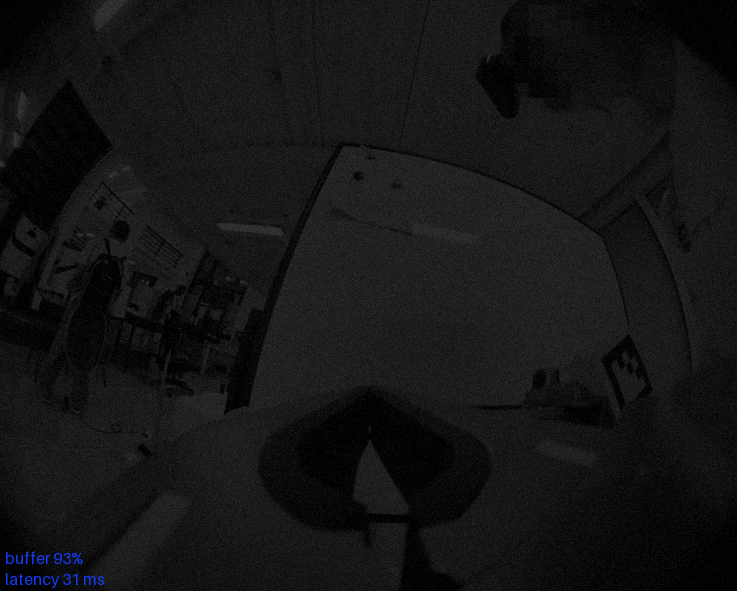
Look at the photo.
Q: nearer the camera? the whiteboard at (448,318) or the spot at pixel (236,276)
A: Between the whiteboard at (448,318) and the spot at pixel (236,276), the one that comes first in depth is the whiteboard at (448,318).
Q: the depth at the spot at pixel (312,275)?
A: The spot at pixel (312,275) has a depth from the camera of 32.4 centimeters.
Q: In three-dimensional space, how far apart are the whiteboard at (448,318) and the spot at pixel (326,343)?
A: The whiteboard at (448,318) and the spot at pixel (326,343) sit about 20.7 centimeters from each other.
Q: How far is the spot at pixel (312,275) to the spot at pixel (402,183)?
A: The spot at pixel (312,275) and the spot at pixel (402,183) sit about 30.6 centimeters from each other.
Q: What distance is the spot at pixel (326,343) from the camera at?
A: Along the camera's viewing axis, the spot at pixel (326,343) is 28.8 centimeters out.
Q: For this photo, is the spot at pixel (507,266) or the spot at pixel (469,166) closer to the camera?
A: Between the spot at pixel (507,266) and the spot at pixel (469,166), the one that comes first in depth is the spot at pixel (507,266).
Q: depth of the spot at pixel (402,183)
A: Measured from the camera, the spot at pixel (402,183) is 41.1 centimeters away.
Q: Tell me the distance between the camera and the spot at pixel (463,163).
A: The camera's distance to the spot at pixel (463,163) comes out to 127.0 centimeters.
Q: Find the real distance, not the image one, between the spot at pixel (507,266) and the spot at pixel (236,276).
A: The segment joining the spot at pixel (507,266) and the spot at pixel (236,276) has a length of 493.9 centimeters.
